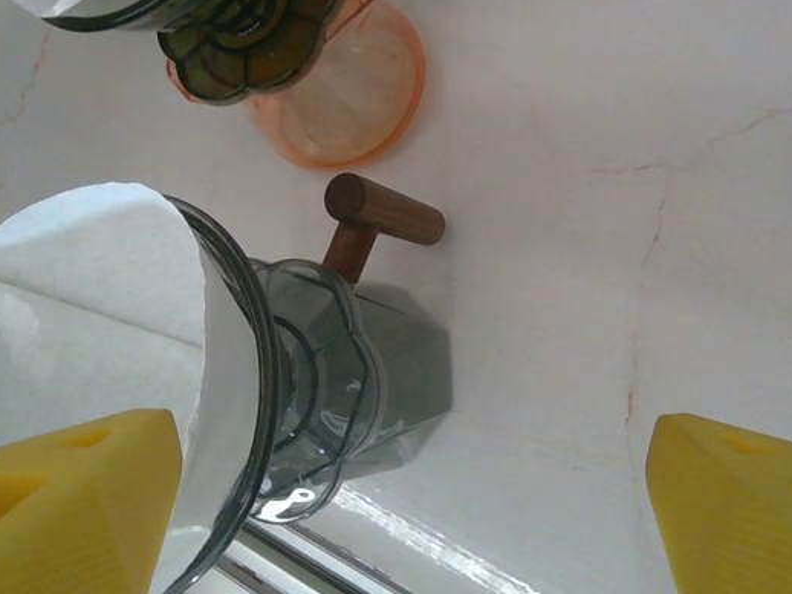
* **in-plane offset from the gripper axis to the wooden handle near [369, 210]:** left 0.7 inches, down 1.1 inches
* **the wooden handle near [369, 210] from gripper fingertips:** 5.7 inches
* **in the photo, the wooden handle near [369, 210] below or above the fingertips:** above
